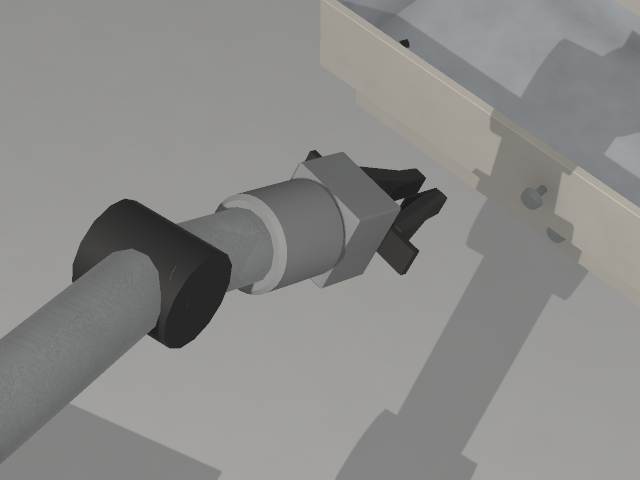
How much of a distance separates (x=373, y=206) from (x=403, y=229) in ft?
0.119

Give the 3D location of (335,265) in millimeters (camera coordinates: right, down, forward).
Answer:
(9, 14, 918)

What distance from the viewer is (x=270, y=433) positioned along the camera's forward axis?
2.082m

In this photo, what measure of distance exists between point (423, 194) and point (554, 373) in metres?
1.196

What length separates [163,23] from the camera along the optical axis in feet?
8.308

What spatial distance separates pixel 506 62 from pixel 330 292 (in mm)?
396

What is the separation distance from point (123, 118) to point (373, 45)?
0.558m

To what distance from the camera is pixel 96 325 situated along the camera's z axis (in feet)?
2.456

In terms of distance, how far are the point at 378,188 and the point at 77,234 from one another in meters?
1.396

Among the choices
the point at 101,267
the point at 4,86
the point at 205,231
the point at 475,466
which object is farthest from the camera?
the point at 4,86

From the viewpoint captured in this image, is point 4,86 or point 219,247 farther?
point 4,86

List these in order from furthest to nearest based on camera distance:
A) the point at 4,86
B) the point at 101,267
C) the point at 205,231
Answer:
the point at 4,86, the point at 205,231, the point at 101,267

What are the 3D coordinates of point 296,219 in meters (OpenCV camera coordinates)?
(-0.013, -0.011, 0.875)

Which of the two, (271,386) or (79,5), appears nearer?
(271,386)

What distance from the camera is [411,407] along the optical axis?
6.913 feet

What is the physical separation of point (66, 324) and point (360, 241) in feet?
0.760

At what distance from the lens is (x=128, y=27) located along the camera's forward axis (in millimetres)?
2526

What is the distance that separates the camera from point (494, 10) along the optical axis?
2.166 m

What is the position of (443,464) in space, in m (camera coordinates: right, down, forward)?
(0.157, 0.286, 2.056)

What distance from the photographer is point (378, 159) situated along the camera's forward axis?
236.5 cm

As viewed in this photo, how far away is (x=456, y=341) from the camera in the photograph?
2171 mm

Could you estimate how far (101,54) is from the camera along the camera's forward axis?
2.490 metres
